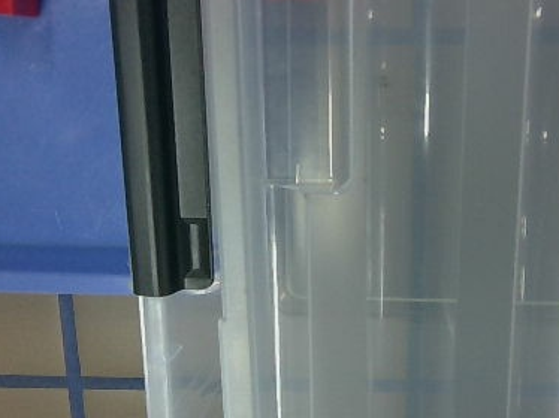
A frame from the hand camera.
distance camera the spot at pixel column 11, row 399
51.7 cm

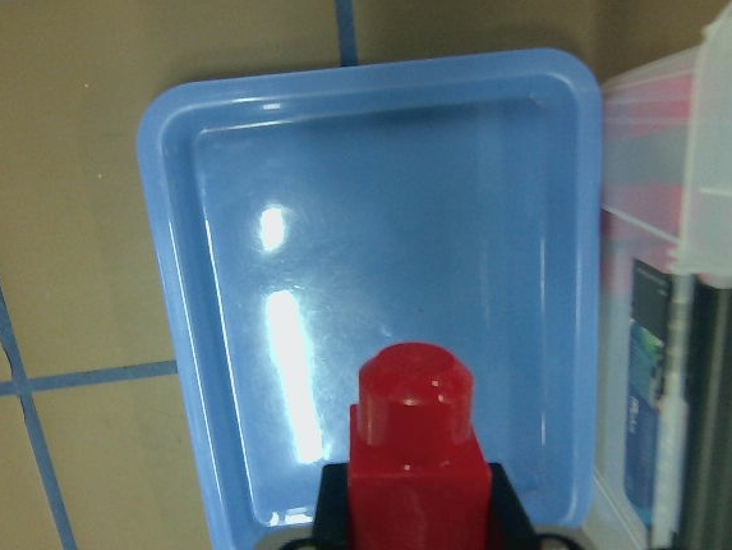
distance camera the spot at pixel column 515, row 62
33.2 cm

